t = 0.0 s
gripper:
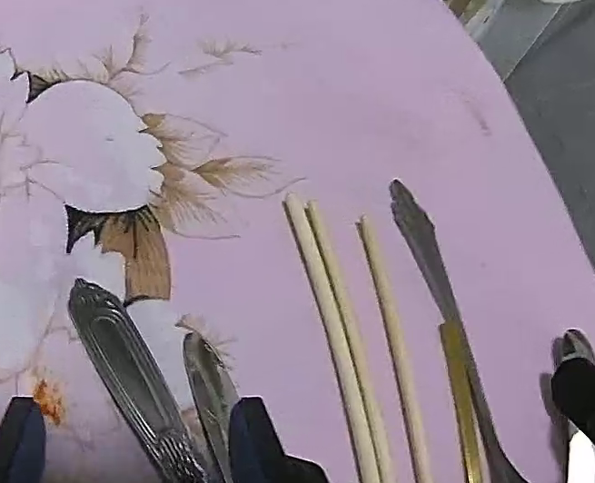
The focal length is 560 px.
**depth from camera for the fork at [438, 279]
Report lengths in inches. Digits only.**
7.7

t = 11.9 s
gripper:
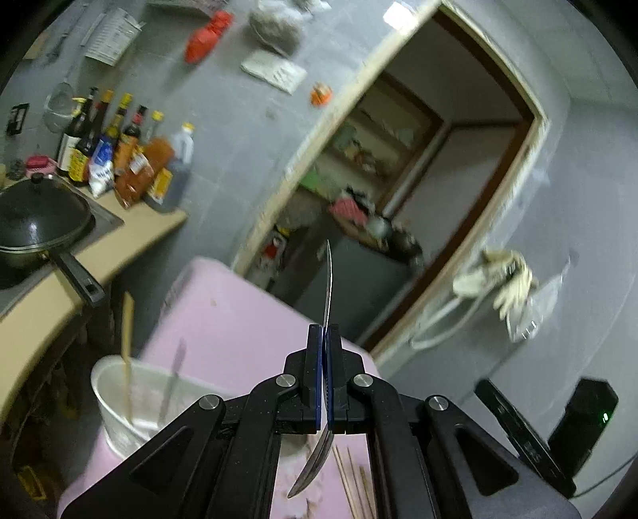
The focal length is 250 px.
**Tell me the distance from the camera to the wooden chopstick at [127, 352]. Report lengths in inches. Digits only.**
5.5

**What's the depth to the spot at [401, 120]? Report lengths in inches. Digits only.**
68.6

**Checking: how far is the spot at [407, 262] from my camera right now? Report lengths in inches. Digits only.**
51.7

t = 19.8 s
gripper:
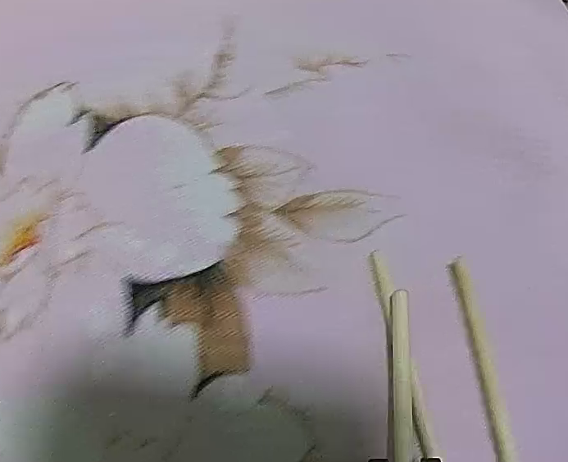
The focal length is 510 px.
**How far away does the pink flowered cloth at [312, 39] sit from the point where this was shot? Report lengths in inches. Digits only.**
7.9

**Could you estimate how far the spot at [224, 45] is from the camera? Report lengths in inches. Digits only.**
7.4

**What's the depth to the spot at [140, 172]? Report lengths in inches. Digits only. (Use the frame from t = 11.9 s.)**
18.3

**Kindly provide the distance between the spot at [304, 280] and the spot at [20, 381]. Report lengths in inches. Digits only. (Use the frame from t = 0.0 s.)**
3.5

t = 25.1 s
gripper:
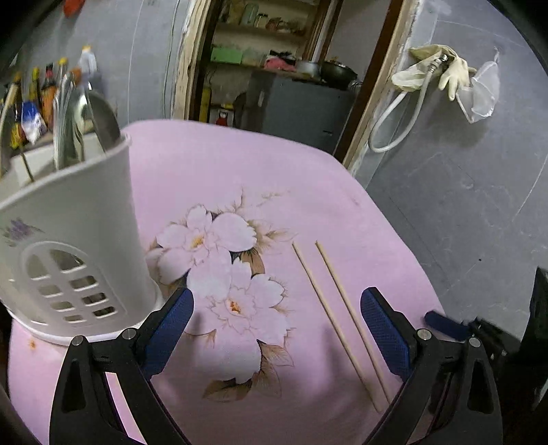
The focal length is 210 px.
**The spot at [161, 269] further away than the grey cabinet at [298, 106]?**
No

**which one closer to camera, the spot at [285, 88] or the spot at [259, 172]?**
spot at [259, 172]

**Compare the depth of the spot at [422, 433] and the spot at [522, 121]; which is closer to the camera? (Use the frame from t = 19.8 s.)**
spot at [422, 433]

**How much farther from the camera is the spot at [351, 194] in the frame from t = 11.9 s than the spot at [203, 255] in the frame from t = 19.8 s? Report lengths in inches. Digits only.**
70.1

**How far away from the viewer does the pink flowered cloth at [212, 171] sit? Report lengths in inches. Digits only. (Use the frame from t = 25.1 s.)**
10.7

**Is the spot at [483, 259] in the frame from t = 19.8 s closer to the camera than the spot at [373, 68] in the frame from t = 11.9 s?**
Yes

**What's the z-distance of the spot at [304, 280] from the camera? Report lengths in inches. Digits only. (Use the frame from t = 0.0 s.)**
6.7

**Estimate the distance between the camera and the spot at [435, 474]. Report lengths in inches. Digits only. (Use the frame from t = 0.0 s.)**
6.0

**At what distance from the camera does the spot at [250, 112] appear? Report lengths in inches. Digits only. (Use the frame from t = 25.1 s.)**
45.3

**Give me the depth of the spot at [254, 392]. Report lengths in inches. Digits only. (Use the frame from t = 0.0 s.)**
5.6

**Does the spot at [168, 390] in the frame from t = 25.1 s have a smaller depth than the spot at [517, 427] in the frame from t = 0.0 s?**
Yes

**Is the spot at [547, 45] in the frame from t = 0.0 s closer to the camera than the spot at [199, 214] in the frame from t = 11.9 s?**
No

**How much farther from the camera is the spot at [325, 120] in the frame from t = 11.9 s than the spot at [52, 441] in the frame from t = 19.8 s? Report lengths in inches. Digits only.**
19.5

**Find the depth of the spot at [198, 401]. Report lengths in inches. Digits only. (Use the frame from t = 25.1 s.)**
3.8

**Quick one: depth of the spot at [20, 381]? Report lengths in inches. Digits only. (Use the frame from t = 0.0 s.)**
4.4

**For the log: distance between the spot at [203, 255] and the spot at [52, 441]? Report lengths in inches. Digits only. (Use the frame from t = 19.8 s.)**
2.6

